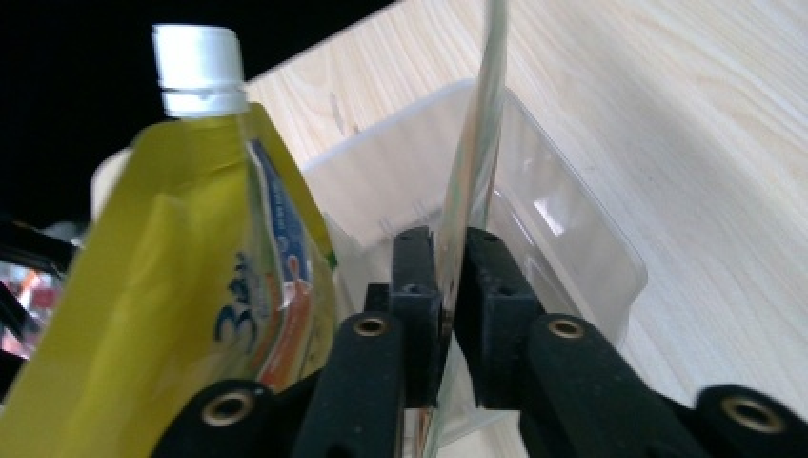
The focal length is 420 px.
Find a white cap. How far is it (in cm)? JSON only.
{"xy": [197, 52], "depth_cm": 10.3}
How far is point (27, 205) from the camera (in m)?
1.049
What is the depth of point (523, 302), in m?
0.072
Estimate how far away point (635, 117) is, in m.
0.272
